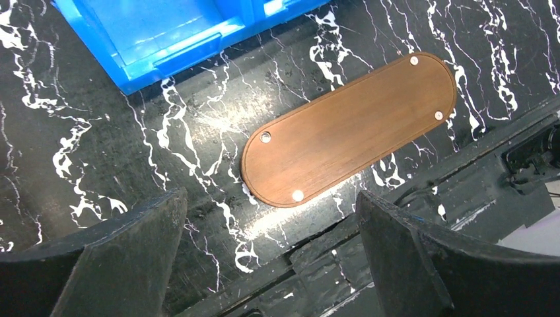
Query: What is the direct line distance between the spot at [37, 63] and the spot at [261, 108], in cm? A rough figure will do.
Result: about 25cm
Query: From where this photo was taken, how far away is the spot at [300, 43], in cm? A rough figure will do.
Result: about 37cm
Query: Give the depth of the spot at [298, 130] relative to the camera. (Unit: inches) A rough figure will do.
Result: about 13in
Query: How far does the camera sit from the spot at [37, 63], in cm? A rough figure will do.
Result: about 30cm
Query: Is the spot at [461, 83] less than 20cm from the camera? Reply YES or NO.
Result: NO
